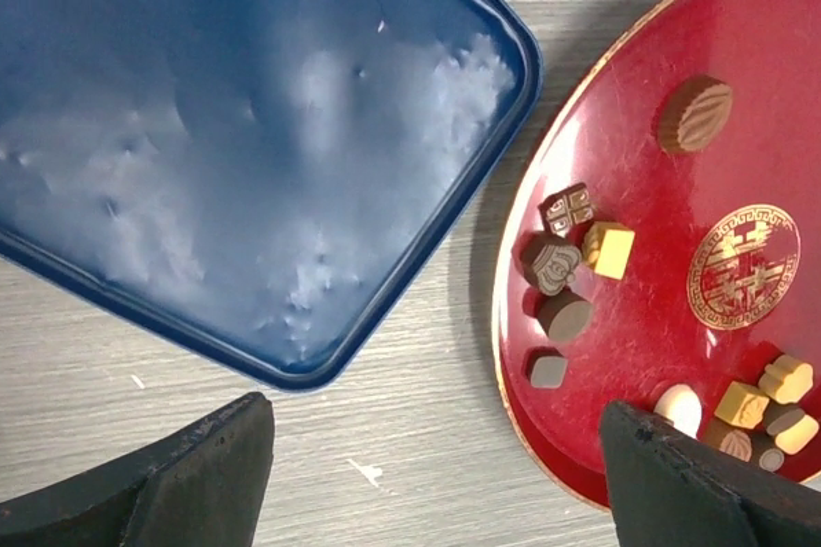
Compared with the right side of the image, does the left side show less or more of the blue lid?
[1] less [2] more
2
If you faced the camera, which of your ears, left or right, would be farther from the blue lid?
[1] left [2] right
1
